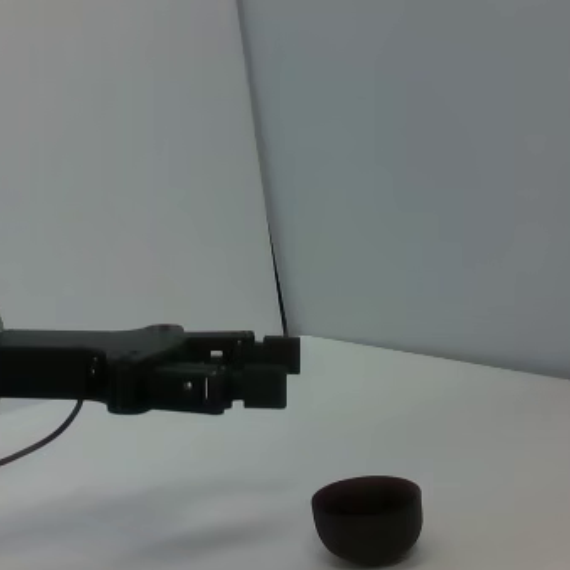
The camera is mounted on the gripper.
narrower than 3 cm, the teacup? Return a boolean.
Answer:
false
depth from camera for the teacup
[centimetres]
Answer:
46.3 cm
